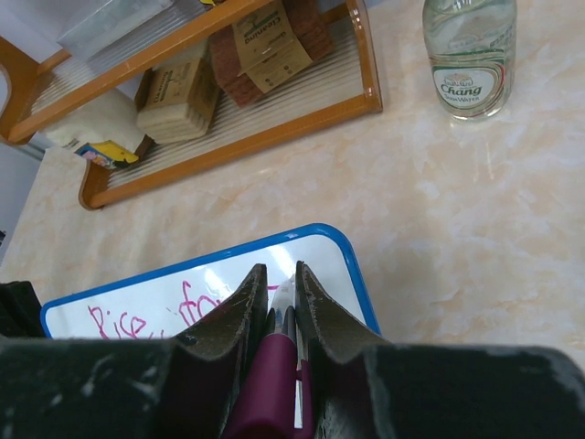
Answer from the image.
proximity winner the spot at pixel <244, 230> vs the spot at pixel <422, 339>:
the spot at pixel <422, 339>
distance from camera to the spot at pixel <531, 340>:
0.26 metres
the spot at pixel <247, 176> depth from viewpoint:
0.46 metres
